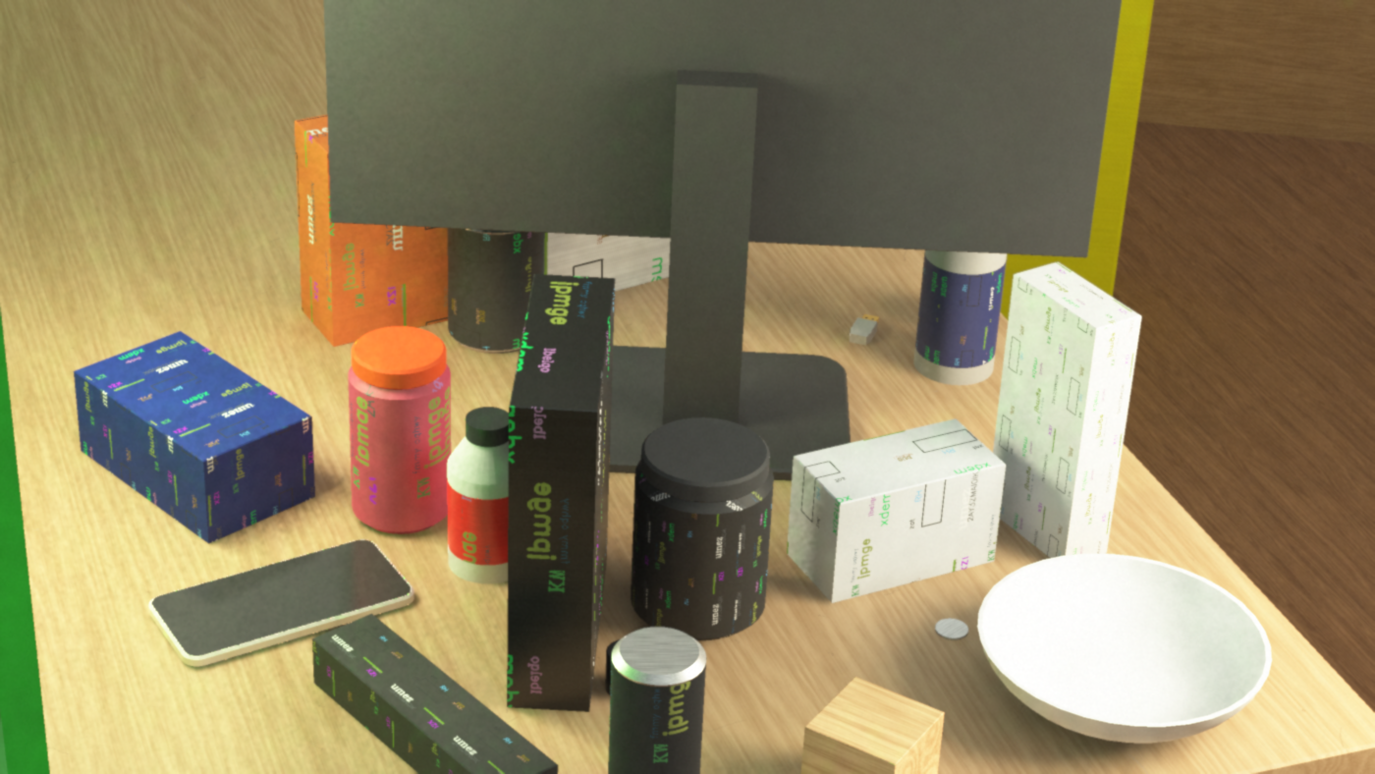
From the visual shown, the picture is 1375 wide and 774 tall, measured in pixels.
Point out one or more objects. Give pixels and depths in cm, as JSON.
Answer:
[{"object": "bottle", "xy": [479, 498], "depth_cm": 170.4}, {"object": "coin", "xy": [952, 629], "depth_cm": 171.2}]

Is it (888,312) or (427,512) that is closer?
(427,512)

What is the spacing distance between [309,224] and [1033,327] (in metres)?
0.579

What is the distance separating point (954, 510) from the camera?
1.744 metres

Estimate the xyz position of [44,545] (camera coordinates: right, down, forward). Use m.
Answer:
(-0.433, 0.107, 1.756)

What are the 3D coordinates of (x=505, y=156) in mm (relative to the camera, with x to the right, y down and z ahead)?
(-128, -161, 1826)

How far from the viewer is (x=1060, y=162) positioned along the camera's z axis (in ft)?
5.968

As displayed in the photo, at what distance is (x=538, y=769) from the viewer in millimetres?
1517

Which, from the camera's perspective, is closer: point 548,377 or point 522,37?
point 548,377

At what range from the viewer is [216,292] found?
206.9 cm

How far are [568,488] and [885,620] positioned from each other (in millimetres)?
287

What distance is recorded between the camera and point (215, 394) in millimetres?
1804

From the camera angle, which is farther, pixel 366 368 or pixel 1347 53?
pixel 1347 53

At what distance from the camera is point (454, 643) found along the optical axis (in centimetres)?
167.9

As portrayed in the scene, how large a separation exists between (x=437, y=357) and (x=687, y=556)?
0.225m

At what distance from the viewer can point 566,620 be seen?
1587 mm

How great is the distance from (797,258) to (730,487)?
21.87 inches

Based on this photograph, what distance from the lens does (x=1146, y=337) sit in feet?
12.118
